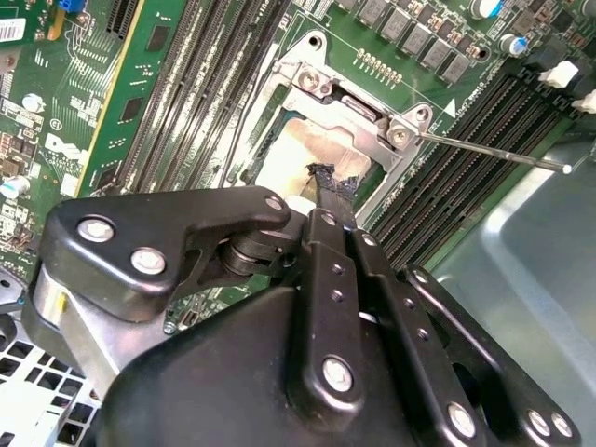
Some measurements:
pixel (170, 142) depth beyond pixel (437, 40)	1 in
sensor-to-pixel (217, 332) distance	3 in
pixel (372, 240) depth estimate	5 in
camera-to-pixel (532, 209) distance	7 in
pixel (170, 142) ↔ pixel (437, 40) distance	5 in
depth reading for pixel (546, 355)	5 in
